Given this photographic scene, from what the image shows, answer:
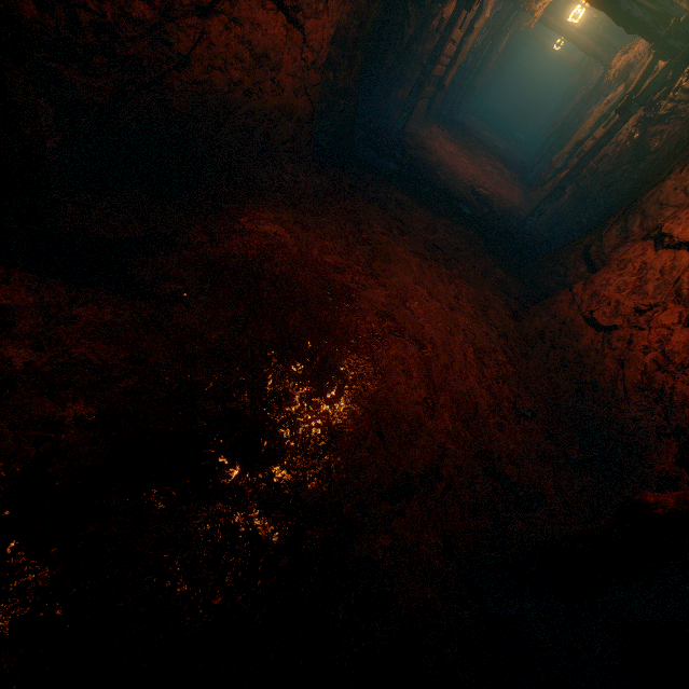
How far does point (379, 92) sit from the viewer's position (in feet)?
29.3

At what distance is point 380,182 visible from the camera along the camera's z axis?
614 centimetres

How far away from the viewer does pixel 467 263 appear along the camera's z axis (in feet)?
19.4

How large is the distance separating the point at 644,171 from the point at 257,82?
6.63 meters

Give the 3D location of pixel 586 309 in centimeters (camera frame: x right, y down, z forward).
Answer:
(310, -44, 442)

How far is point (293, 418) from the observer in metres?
2.65

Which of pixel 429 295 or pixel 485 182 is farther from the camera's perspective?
pixel 485 182

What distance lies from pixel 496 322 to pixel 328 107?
446cm

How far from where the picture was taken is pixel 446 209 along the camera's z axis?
22.3 ft

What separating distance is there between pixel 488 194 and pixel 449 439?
818cm

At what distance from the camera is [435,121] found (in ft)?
40.3

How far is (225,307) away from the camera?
2960 mm

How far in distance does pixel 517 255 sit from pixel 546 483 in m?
5.33

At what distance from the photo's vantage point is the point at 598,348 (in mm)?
4146

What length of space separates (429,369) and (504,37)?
1703cm

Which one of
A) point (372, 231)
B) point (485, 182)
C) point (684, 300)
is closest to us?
point (684, 300)

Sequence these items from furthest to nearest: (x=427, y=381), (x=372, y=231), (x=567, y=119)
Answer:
1. (x=567, y=119)
2. (x=372, y=231)
3. (x=427, y=381)

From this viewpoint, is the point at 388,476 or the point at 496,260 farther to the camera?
the point at 496,260

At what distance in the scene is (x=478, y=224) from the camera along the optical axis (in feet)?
22.7

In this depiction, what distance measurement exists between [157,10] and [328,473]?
375cm

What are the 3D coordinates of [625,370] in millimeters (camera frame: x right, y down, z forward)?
(3038, 281, 3716)

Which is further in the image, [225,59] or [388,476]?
[225,59]

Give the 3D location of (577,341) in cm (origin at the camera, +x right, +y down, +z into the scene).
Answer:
(298, -4, 441)
